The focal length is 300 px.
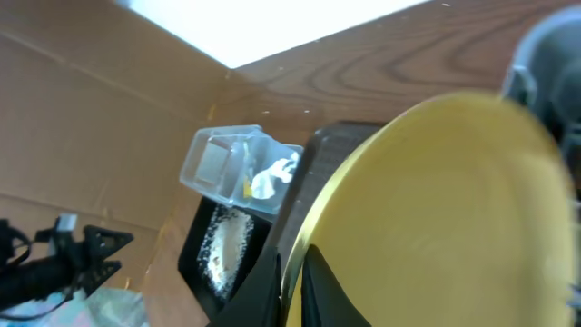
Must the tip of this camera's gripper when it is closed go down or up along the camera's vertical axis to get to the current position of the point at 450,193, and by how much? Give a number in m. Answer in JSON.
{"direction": "up", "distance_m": 0.020}

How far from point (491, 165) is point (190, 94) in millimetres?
969

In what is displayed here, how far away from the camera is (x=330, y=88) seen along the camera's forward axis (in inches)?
20.72

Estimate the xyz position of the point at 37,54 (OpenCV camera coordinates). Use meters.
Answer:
(-0.660, -0.283, 0.770)

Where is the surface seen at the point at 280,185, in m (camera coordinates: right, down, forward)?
(-0.013, 0.040, 0.508)

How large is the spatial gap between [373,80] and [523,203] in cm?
32.2

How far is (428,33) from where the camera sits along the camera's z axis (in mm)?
392

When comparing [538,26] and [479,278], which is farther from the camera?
[538,26]

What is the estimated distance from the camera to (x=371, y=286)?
0.124m

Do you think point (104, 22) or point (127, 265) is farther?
point (127, 265)

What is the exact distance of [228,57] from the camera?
3.142 feet

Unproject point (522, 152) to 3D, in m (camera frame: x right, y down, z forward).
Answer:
(0.120, -0.005, 0.150)

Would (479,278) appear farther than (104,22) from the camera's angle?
No

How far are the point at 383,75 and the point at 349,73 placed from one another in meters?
0.081

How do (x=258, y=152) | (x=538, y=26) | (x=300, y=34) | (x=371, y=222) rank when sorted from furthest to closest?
(x=300, y=34)
(x=258, y=152)
(x=538, y=26)
(x=371, y=222)

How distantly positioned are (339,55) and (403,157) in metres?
0.460

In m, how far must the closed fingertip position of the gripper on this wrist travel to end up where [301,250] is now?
0.013

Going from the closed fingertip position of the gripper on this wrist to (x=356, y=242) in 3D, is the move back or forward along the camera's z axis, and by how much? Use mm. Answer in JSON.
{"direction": "forward", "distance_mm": 25}

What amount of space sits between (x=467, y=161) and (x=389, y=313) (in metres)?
0.081

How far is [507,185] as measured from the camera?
15.3 centimetres

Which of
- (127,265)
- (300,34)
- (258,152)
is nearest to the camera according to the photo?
(258,152)

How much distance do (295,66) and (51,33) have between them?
67.0cm

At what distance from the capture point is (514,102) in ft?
0.642

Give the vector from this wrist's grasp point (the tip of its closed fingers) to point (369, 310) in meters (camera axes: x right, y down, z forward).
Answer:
(0.035, 0.028, 0.029)

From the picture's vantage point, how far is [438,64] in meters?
0.362

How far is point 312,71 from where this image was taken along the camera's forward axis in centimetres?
59.9

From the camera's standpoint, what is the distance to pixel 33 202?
0.801 metres
